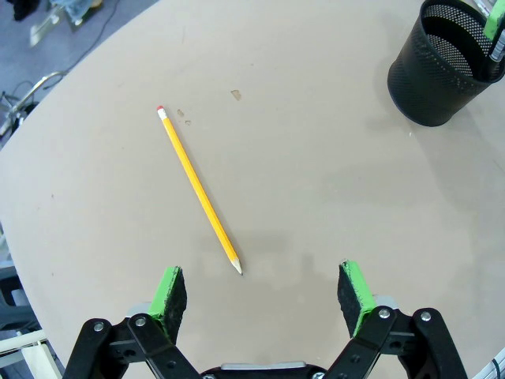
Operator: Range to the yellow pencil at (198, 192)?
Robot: Somewhere near 0.255 metres.
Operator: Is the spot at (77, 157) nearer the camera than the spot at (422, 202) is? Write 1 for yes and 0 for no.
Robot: 0
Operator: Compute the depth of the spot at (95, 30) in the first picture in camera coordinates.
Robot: Depth: 1.507 metres.
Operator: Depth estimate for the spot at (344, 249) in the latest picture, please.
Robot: Roughly 0.237 metres from the viewpoint.
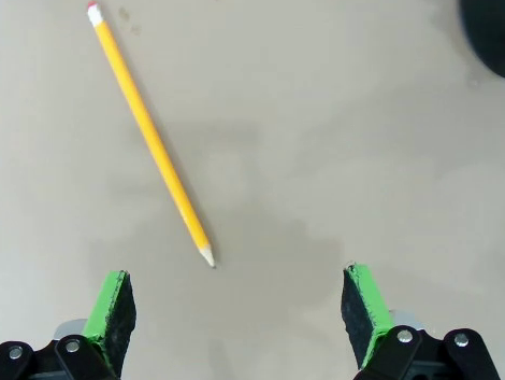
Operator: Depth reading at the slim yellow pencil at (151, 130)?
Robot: It's roughly 0.220 metres from the lens.
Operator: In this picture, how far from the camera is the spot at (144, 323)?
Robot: I'd estimate 0.247 metres.
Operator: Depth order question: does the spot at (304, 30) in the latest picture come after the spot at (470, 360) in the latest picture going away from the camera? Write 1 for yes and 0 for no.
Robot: 1
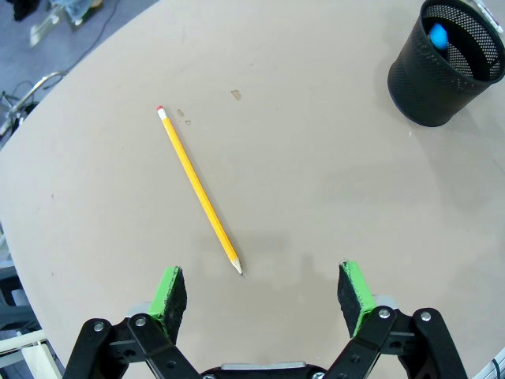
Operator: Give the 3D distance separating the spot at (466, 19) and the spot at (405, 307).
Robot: Roughly 0.258 metres in a straight line.
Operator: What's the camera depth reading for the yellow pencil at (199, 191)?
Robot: It's 0.255 metres away.
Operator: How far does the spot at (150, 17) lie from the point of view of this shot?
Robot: Close to 0.297 metres.
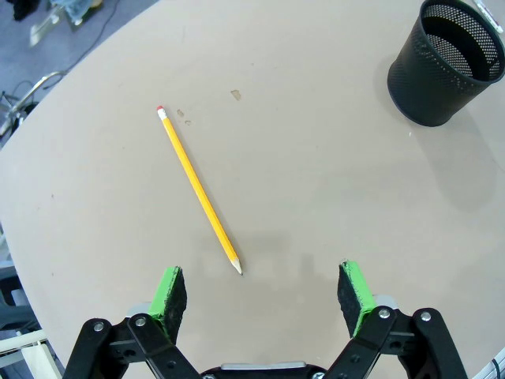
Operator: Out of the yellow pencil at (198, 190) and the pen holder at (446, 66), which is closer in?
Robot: The pen holder is in front.
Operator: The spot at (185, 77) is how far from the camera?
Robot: I'd estimate 0.277 metres.
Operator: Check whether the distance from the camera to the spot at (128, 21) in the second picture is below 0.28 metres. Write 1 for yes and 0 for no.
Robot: 1
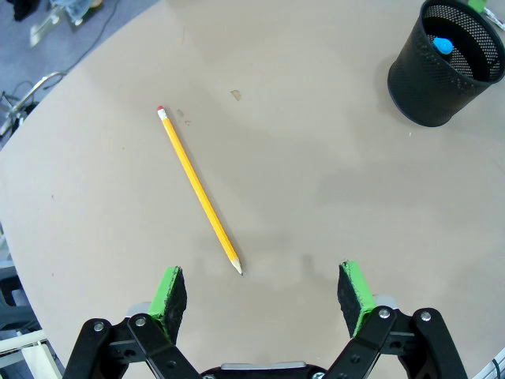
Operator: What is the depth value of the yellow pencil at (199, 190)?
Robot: The depth is 0.255 metres.
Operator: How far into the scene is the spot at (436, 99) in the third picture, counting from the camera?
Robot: Looks like 0.188 metres.
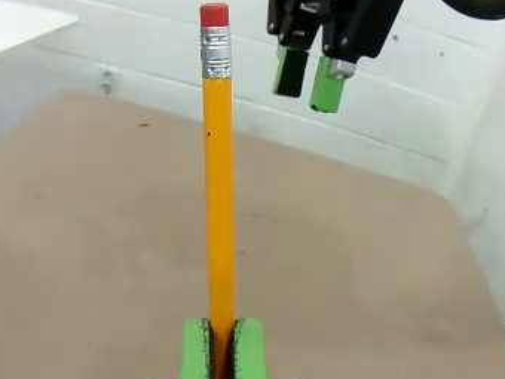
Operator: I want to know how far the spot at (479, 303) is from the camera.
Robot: Depth: 0.547 metres.
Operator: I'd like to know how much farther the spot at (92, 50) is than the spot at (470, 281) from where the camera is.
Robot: Close to 1.007 metres.
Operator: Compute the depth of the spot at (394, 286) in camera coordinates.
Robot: About 0.530 metres.
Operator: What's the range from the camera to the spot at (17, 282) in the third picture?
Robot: Estimated at 1.123 metres.
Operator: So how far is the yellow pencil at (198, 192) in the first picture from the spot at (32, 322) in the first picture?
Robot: approx 1.507 metres
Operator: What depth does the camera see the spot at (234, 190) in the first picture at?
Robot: Depth: 0.257 metres.
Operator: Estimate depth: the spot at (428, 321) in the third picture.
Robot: Somewhere near 0.086 metres.
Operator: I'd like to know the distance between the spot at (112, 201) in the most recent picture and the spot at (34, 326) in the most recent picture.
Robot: Just about 0.190 metres.
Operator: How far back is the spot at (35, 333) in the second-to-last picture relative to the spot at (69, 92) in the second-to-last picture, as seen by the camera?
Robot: Depth difference is 0.492 metres.
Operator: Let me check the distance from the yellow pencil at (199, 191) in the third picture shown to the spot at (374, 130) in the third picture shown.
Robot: They're about 0.171 metres apart.
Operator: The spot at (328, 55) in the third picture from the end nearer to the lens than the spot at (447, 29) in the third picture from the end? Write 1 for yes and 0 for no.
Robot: 0
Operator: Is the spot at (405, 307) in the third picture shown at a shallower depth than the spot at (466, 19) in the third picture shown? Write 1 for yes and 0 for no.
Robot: 0
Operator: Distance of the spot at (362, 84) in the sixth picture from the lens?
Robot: The camera is 1.566 metres from the spot at (362, 84) in the sixth picture.
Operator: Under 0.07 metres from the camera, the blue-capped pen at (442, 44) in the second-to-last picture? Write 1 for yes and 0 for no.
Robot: 0
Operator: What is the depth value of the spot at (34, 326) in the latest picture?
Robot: Its depth is about 0.355 metres.
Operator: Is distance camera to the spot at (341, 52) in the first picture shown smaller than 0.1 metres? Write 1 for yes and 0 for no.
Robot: 0
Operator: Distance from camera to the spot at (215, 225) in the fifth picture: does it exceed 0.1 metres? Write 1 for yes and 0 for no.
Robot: 1
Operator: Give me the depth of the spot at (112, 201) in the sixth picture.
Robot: It's about 0.524 metres away.
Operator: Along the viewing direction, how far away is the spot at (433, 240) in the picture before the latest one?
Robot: I'd estimate 0.224 metres.
